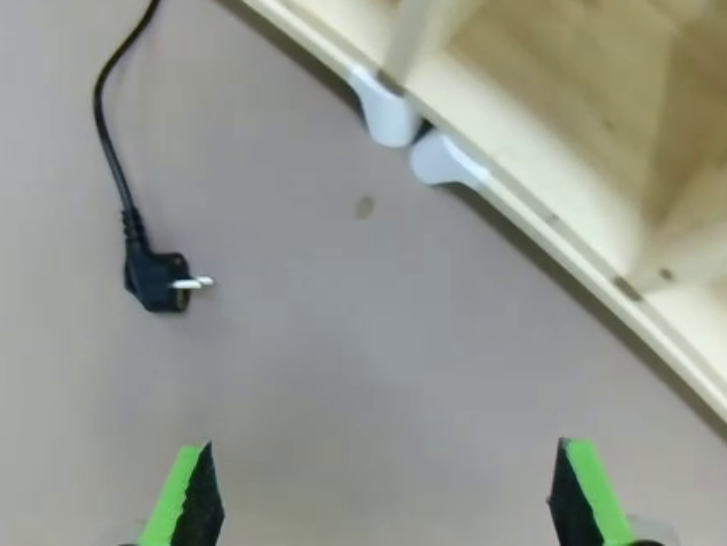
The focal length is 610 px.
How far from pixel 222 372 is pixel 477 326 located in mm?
165

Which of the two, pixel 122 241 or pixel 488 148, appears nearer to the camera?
pixel 488 148

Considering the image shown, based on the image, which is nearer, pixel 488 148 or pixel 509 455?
pixel 488 148

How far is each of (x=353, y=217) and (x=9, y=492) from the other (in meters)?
0.295

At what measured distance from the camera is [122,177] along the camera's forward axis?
383 mm

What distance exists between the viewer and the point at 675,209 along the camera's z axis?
1.125 ft

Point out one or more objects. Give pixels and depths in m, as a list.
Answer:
- plug (161,284): 0.348 m

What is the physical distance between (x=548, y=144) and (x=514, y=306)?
0.111 metres

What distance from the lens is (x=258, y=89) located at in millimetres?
409

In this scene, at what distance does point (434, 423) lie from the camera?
14.99 inches

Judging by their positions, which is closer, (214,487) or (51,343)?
(214,487)

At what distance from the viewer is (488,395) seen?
388mm

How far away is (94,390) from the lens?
1.179 feet

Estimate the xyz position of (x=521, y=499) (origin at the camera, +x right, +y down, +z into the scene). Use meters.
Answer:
(0.104, 0.149, 0.378)

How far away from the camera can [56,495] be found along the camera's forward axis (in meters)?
0.343

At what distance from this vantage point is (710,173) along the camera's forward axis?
0.326 metres

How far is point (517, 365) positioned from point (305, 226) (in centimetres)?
16.6

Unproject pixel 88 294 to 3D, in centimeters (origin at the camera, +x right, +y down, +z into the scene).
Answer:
(-17.7, 1.3, 37.0)
